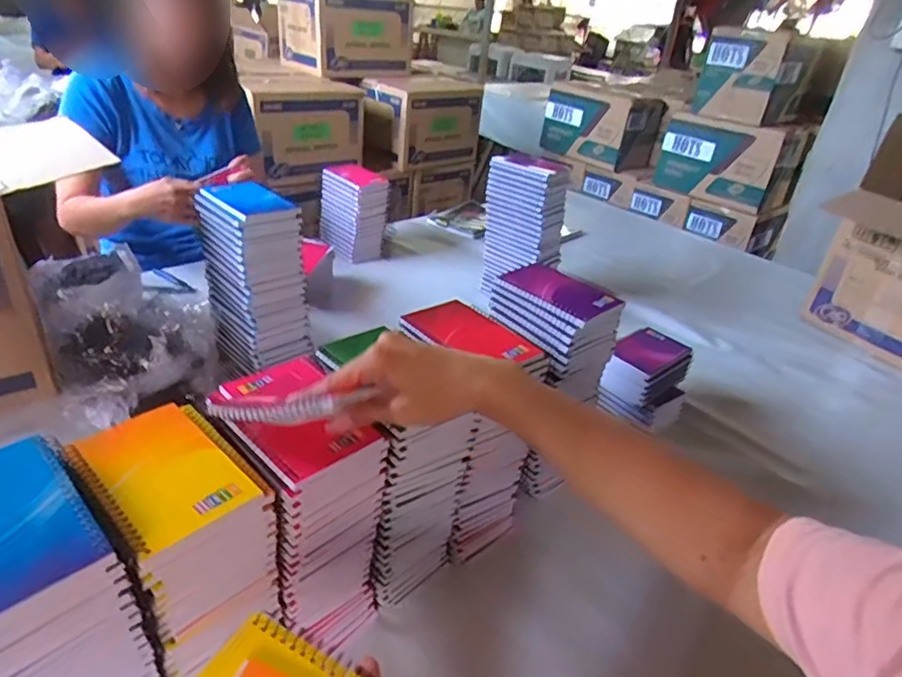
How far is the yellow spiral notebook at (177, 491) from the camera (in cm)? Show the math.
Opposite edges: (121, 532), (245, 464)
Real size ~ 9.9 cm
Size in the image = sqrt((245 - 121)**2 + (532 - 464)**2) = 141 px
Focal length ~ 570 px
Distance = focal length * real size / size in the image = 570 * 9.9 / 141 = 40.0 cm
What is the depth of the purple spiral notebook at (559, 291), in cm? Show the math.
Opposite edges: (517, 269), (618, 315)
Real size ~ 13.1 cm
Size in the image = sqrt((618 - 517)**2 + (315 - 269)**2) = 111 px
Distance = focal length * real size / size in the image = 570 * 13.1 / 111 = 67.3 cm
